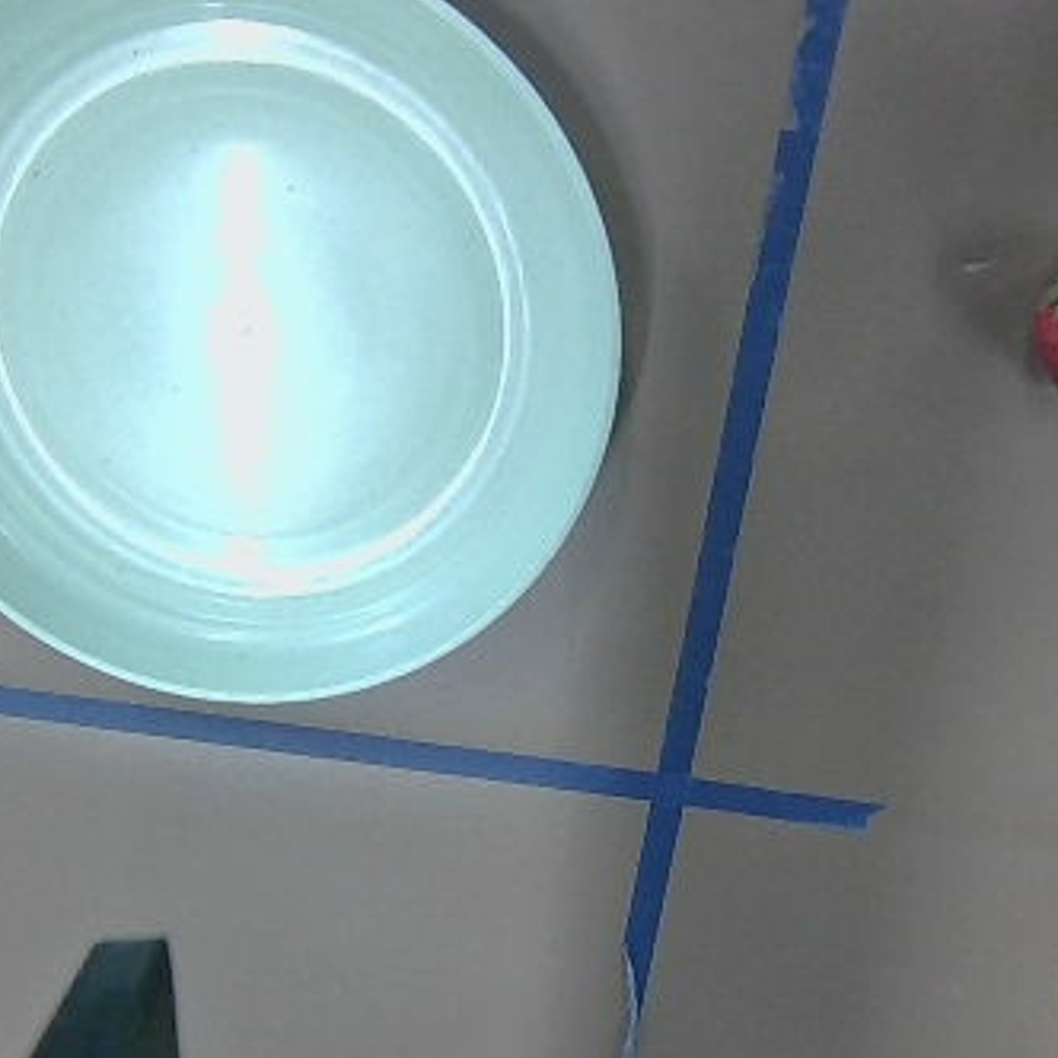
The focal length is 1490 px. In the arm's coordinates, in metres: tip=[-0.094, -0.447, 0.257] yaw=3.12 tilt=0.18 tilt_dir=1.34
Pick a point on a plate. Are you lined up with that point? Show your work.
Plate: at (227, 310)
Where the gripper would land: (611, 415)
Gap right in the image ≈ -0.100 m
Gap up in the image ≈ 0.025 m
Image right, in the arm's axes = (cos(yaw), sin(yaw)) = (cos(3.12), sin(3.12)) = (-1.000, 0.022)
Image up, in the arm's axes = (-sin(yaw), cos(yaw)) = (-0.022, -1.000)
Move = gap right * image right + gap up * image up = -0.100 * (-1.000, 0.022) + 0.025 * (-0.022, -1.000) = (0.099, -0.027) m
Goal = tip + move = (-0.094, -0.447) + (0.099, -0.027) = (0.005, -0.474) m
Distance to move = sqrt(0.099^2 + (-0.027)^2) = 0.103 m
Lined up (within 0.02 m)? 0.103 >= 0.02, so no
